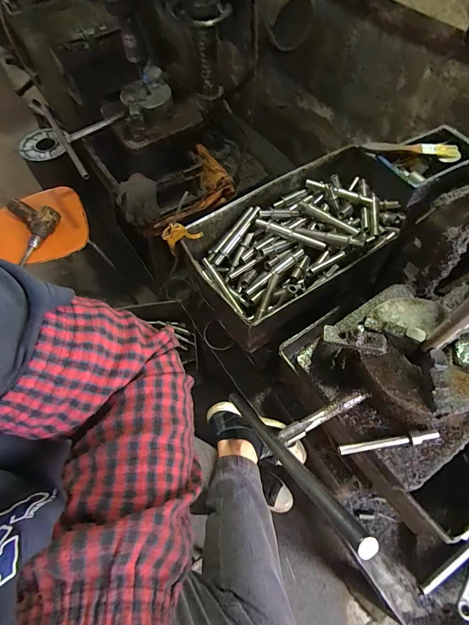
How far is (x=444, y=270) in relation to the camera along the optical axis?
0.588 m

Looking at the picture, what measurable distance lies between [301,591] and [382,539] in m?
0.506

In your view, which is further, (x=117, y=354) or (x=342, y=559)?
(x=342, y=559)

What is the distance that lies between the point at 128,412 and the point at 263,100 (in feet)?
6.994

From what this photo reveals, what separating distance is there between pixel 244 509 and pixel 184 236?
0.595 m

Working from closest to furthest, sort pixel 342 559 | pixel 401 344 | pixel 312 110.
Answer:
pixel 401 344 < pixel 342 559 < pixel 312 110

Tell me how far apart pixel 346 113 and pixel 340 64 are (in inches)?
7.72

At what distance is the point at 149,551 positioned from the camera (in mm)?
189

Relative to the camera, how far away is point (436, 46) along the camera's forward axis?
1149mm

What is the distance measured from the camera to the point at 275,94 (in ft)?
6.017

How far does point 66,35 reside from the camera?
1.482 meters

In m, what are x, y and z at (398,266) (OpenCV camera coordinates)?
(0.497, -0.142, 1.048)

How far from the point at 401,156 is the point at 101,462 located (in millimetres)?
644

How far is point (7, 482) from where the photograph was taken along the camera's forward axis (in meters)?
0.235

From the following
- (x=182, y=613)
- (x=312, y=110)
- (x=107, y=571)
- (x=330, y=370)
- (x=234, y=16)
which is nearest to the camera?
(x=107, y=571)

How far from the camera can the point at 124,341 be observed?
26.1 cm

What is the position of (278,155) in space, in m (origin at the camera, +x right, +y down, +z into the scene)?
(0.308, -1.094, 2.382)

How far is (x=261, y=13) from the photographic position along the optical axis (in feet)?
3.292

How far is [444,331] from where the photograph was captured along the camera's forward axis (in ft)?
1.565

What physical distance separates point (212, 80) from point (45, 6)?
870mm

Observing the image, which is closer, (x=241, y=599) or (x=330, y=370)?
(x=241, y=599)

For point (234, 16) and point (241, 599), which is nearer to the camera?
point (241, 599)

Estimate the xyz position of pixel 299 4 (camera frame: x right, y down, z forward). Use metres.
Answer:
(0.185, -0.877, 0.969)
